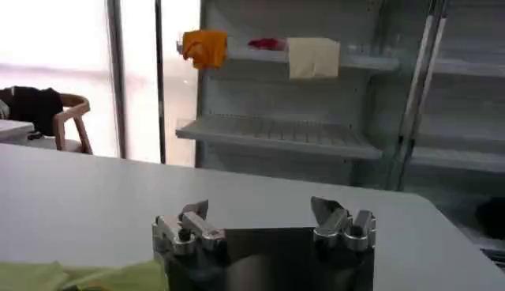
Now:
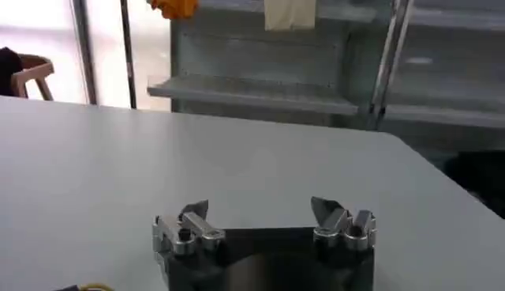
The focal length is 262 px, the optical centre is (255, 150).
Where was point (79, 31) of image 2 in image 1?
[114, 70]
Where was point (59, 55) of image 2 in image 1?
[95, 95]
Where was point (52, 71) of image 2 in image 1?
[88, 109]
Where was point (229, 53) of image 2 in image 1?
[252, 95]
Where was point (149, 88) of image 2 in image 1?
[177, 131]
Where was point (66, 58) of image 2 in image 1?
[101, 98]
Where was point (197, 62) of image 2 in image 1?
[222, 102]
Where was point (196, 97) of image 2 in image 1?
[221, 140]
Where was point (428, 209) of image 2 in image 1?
out of view
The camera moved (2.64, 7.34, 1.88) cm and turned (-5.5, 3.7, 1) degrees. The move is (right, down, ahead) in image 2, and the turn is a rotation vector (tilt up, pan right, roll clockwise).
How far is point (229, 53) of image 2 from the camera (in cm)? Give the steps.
Same point in image 1: (252, 95)
Lens distortion: small
Without the rotation = (252, 95) rotated by (5.5, -3.7, -1) degrees = (234, 68)
Parallax in y = 68 - 53 = 15 px
Pixels from centre = 68 - 150 = -82 px
Depth = (focal length * move down - pixels from centre * move ahead) / parallax = (262 * 7.34 - (-82) * 1.88) / 15 = (1923.08 - (-154.16)) / 15 = 2077.24 / 15 = 138.5 cm
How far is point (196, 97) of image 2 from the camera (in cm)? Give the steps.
Same point in image 1: (221, 140)
Lens distortion: small
Without the rotation = (221, 140) rotated by (5.5, -3.7, -1) degrees = (203, 115)
Parallax in y = 115 - 97 = 18 px
Pixels from centre = 115 - 150 = -35 px
Depth = (focal length * move down - pixels from centre * move ahead) / parallax = (262 * 7.34 - (-35) * 1.88) / 18 = (1923.08 - (-65.8)) / 18 = 1988.88 / 18 = 110.5 cm
